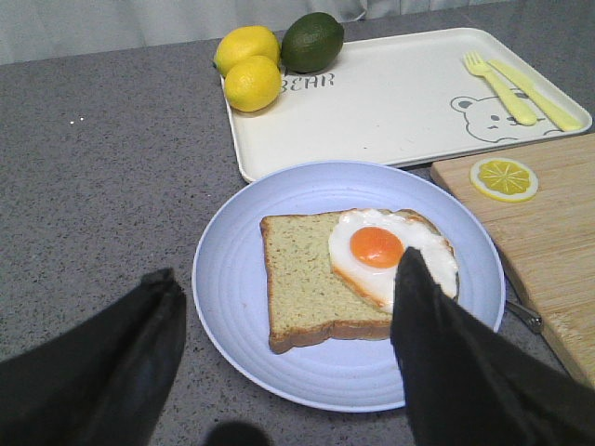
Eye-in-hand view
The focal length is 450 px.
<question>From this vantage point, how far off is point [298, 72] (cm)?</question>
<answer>Around 60.3 cm.</answer>
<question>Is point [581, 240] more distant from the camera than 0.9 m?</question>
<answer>No.</answer>
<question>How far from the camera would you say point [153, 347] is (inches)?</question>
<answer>3.6 in, roughly.</answer>
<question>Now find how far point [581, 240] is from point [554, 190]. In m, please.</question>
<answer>Somewhere around 0.059 m.</answer>
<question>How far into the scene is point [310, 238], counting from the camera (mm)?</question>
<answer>Around 362 mm.</answer>
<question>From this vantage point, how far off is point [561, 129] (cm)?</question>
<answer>Approximately 48.9 cm.</answer>
